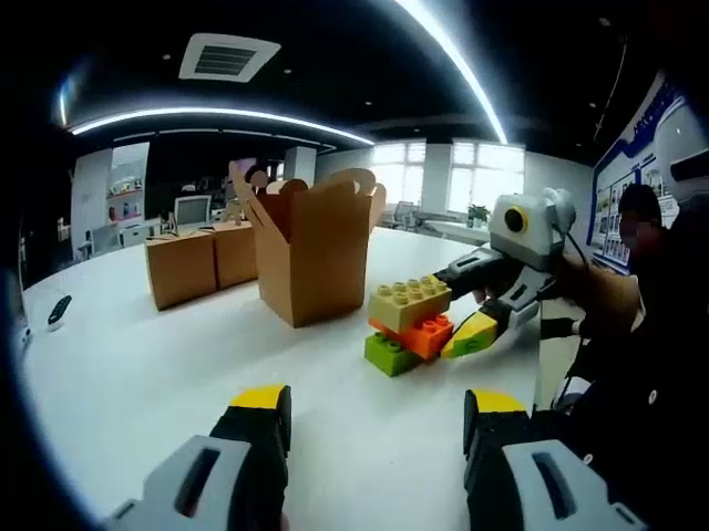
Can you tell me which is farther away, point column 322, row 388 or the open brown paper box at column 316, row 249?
the open brown paper box at column 316, row 249
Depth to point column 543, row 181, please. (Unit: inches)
about 126.6 inches
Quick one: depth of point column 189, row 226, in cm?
about 190.0 centimeters
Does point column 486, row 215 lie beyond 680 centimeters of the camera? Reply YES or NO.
NO
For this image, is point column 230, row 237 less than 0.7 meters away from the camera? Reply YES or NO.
YES
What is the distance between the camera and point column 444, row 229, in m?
about 2.301 meters
